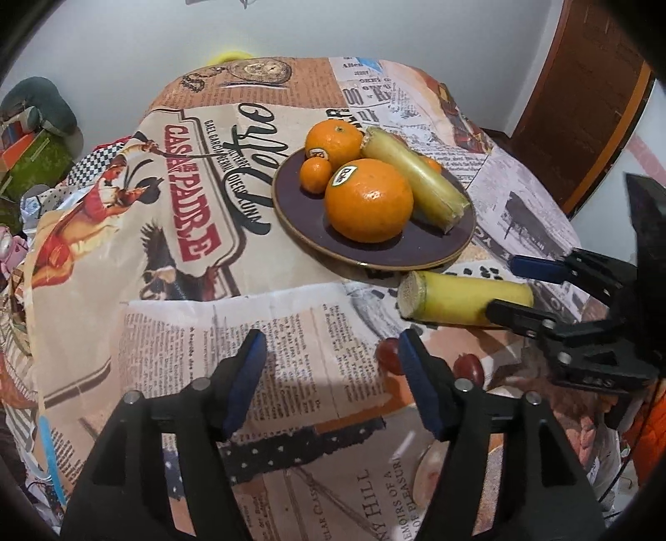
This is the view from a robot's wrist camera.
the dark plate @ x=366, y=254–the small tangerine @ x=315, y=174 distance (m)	0.086
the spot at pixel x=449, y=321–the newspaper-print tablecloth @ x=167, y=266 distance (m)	0.218
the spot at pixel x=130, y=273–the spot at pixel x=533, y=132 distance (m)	2.356
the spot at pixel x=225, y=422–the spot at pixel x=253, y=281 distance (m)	0.126
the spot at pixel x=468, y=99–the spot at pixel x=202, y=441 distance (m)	2.020
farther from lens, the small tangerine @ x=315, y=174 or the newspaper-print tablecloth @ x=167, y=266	small tangerine
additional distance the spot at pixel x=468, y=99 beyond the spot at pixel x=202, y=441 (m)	1.272
